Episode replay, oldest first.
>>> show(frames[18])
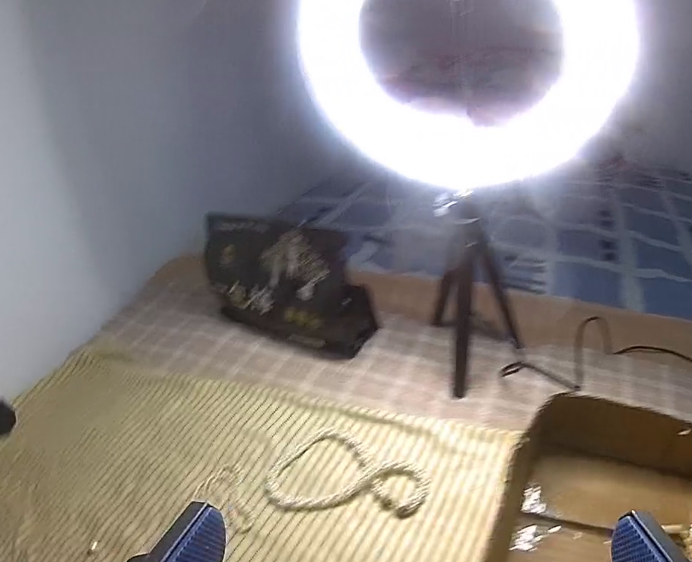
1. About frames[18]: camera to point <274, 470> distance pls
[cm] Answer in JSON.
{"answer_cm": 40.0}
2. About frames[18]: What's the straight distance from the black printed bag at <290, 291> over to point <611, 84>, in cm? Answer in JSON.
{"answer_cm": 39.8}
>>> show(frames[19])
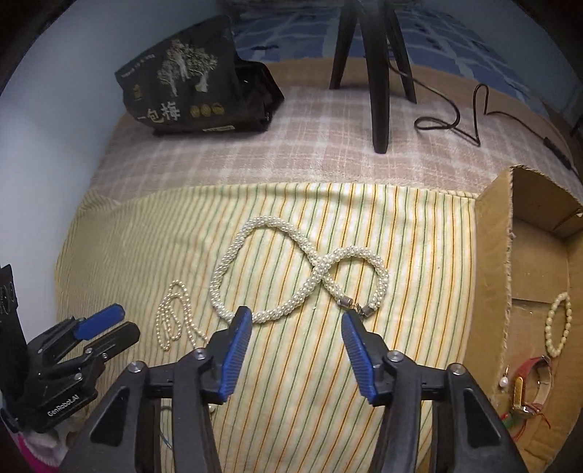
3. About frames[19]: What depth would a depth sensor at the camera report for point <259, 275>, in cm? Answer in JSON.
{"answer_cm": 17.9}
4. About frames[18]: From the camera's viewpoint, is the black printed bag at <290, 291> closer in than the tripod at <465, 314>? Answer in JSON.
{"answer": false}
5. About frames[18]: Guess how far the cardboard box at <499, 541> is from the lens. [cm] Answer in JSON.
{"answer_cm": 26.9}
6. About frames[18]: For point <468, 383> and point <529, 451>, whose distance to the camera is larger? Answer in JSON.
{"answer": "point <468, 383>"}
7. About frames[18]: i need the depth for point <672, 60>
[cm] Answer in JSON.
{"answer_cm": 113.5}
